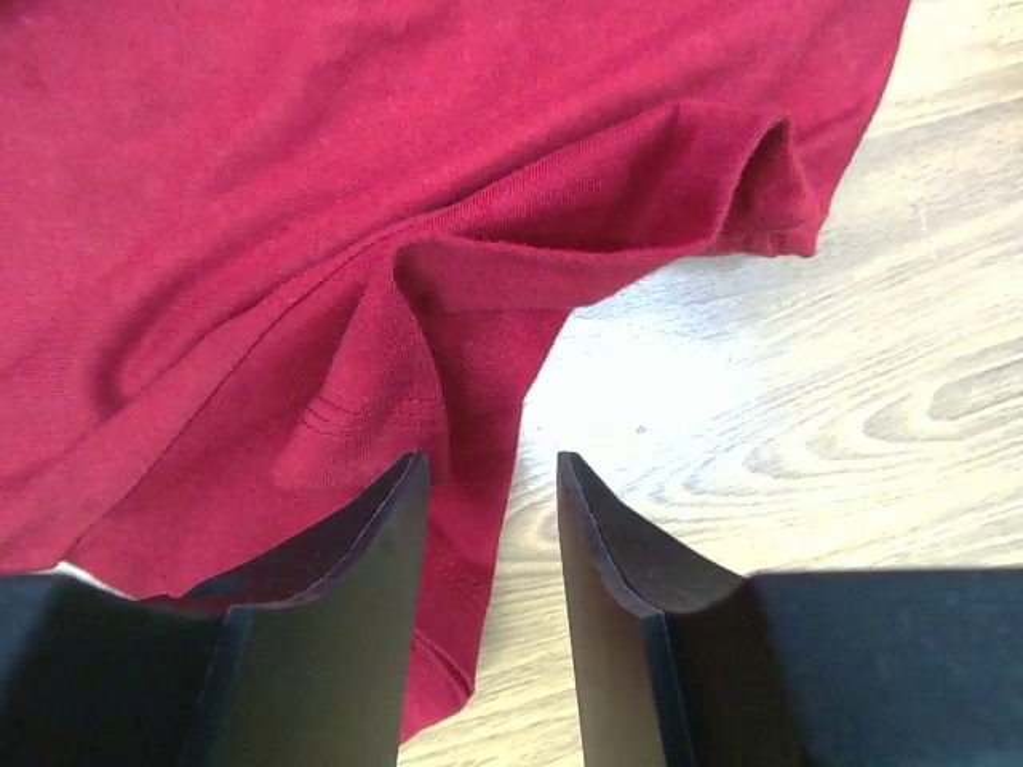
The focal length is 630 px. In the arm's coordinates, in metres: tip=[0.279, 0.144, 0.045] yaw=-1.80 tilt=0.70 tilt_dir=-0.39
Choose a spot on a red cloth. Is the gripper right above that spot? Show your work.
Red cloth: at (307, 230)
Spot straight below the gripper: (480, 437)
Gap right in the picture ≈ -0.043 m
Gap up in the picture ≈ 0.057 m
Picture right, in the arm's axes = (cos(yaw), sin(yaw)) = (cos(-1.80), sin(-1.80)) = (-0.227, -0.974)
Picture up, in the arm's axes = (-sin(yaw), cos(yaw)) = (0.974, -0.227)
Move = gap right × picture right + gap up × picture up = -0.043 × (-0.227, -0.974) + 0.057 × (0.974, -0.227) = (0.065, 0.029) m
New position = tip + move = (0.279, 0.144) + (0.065, 0.029) = (0.344, 0.173) m
Distance to move = √(0.065² + 0.029²) = 0.071 m
Lined up (within 0.02 m)? 0.071 ≥ 0.02, so no
